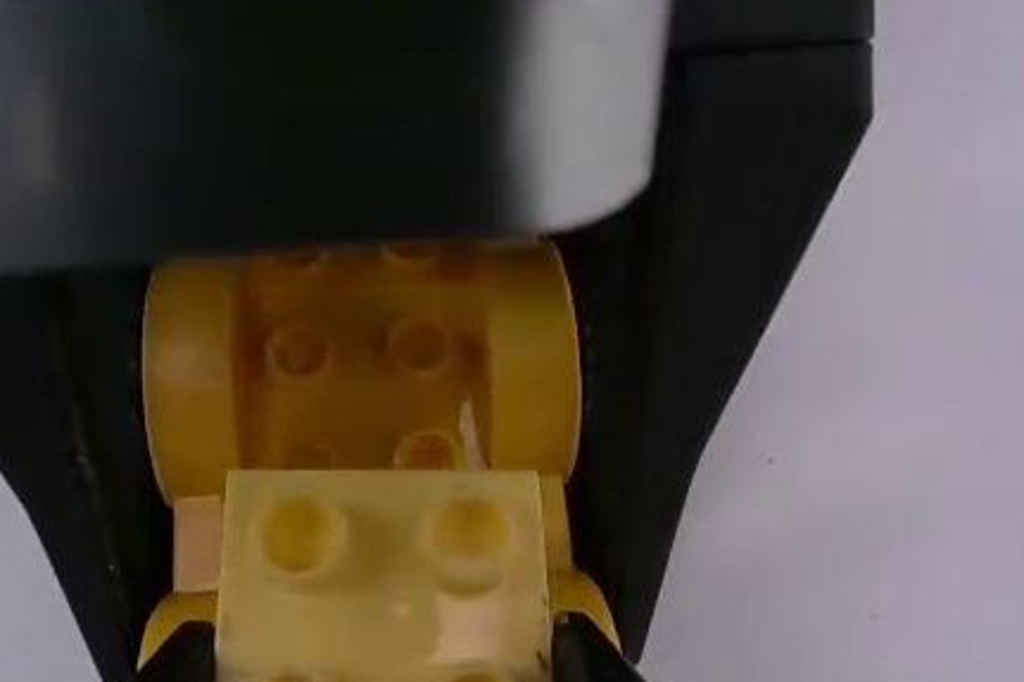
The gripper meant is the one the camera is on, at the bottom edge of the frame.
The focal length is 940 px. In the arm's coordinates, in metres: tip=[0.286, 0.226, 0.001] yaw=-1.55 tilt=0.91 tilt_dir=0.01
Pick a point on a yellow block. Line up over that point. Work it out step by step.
Yellow block: at (386, 652)
Going straight down, the gripper lands at: (382, 671)
Gap right in the picture ≈ 0.000 m
Gap up in the picture ≈ 0.000 m
Picture right, in the arm's axes = (cos(yaw), sin(yaw)) = (cos(-1.55), sin(-1.55)) = (0.021, -1.000)
Picture up, in the arm's axes = (-sin(yaw), cos(yaw)) = (1.000, 0.021)
Move = gap right × picture right + gap up × picture up = 0.000 × (0.021, -1.000) + 0.000 × (1.000, 0.021) = (0.000, 0.000) m
Target = tip + move = (0.286, 0.226) + (0.000, 0.000) = (0.286, 0.226) m
Distance to move = √(0.000² + 0.000²) = 0.000 m
Lined up before the move (within 0.02 m)? 0.000 < 0.02, so yes
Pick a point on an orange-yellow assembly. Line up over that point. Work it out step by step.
Orange-yellow assembly: at (352, 350)
Going straight down, the gripper lands at: (382, 671)
Gap right in the picture ≈ -0.003 m
Gap up in the picture ≈ 0.034 m
Picture right, in the arm's axes = (cos(yaw), sin(yaw)) = (cos(-1.55), sin(-1.55)) = (0.021, -1.000)
Picture up, in the arm's axes = (-sin(yaw), cos(yaw)) = (1.000, 0.021)
Move = gap right × picture right + gap up × picture up = -0.003 × (0.021, -1.000) + 0.034 × (1.000, 0.021) = (0.034, 0.004) m
Target = tip + move = (0.286, 0.226) + (0.034, 0.004) = (0.320, 0.230) m
Distance to move = √(0.034² + 0.004²) = 0.034 m
Lined up before the move (within 0.02 m)? 0.034 ≥ 0.02, so no
